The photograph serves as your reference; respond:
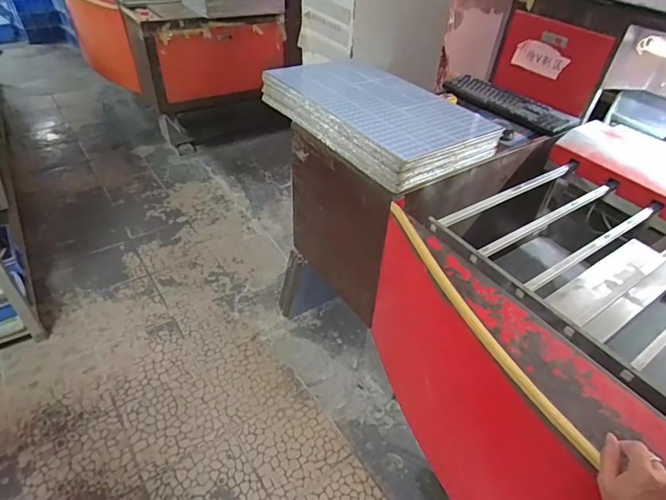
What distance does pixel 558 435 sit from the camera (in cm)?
55.7

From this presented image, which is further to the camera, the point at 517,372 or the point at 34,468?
the point at 34,468

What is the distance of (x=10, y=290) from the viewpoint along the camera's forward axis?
1.592 meters

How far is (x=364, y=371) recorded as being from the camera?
5.448 feet

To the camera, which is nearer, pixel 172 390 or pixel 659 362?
pixel 659 362

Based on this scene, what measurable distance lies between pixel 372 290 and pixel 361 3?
119.2cm

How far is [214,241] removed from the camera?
227.0cm

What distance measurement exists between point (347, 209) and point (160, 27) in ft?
5.760

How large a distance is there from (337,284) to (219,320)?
802 mm

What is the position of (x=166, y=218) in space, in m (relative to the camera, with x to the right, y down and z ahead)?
(-0.940, -0.180, 2.418)

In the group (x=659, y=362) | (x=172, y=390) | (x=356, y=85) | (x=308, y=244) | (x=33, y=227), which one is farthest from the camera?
(x=33, y=227)

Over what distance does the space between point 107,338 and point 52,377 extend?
22.1cm

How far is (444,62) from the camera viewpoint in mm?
2161

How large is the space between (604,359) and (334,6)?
1.633m

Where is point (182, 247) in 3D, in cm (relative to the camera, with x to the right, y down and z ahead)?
(-78.4, -1.3, 223.5)

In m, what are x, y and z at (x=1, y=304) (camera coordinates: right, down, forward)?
(-1.264, 0.208, 1.660)

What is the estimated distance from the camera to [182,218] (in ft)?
7.961

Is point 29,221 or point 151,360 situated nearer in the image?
point 151,360

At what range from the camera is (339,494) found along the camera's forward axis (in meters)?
1.349

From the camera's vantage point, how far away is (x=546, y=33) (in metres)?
1.368

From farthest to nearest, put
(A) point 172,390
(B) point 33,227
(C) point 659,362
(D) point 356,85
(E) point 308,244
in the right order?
(B) point 33,227, (A) point 172,390, (E) point 308,244, (D) point 356,85, (C) point 659,362

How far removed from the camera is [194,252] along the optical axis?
2.196 meters

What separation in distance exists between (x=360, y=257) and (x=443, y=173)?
305mm
